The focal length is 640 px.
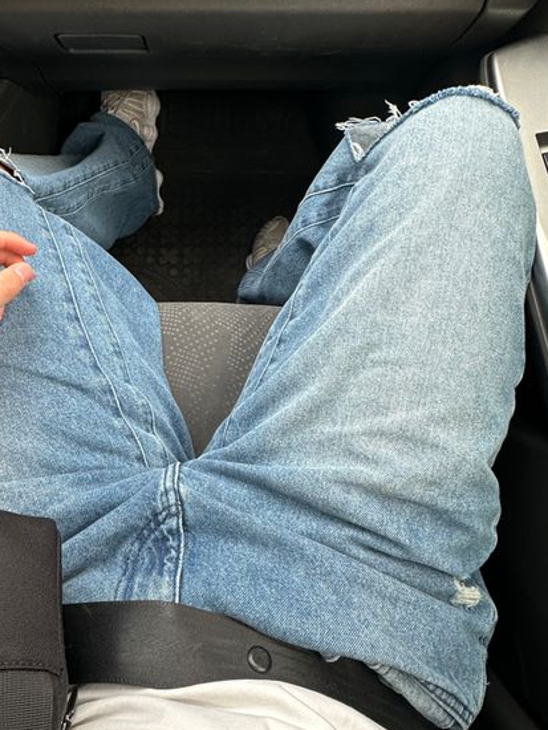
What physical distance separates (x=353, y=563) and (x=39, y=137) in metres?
0.89

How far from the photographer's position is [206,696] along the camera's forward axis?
456 mm

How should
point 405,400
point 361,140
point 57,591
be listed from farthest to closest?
point 361,140 → point 405,400 → point 57,591

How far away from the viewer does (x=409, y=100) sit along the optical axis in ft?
3.76

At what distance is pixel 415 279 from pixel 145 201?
61cm

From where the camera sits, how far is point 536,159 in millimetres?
739

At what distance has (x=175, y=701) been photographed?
451 mm

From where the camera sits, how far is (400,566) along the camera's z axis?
1.73 ft

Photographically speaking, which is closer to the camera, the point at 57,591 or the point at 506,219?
the point at 57,591

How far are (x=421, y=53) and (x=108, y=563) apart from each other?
83 cm

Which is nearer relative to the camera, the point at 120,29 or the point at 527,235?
the point at 527,235

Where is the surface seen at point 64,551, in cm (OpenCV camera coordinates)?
(-17, 15, 52)

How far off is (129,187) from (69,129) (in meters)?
0.31

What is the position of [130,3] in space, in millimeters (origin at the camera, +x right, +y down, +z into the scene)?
(-177, -448, 755)

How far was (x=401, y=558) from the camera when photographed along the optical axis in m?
0.53

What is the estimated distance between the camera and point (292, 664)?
0.50 meters

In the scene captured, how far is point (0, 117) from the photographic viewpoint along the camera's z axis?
0.91m

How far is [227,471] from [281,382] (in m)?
0.09

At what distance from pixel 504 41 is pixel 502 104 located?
1.18 ft

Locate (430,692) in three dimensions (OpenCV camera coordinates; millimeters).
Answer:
(121, 256, 534)

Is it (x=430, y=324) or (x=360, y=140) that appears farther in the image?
(x=360, y=140)

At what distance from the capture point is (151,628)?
1.57ft

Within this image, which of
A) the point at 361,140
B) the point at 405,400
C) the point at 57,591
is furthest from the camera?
the point at 361,140
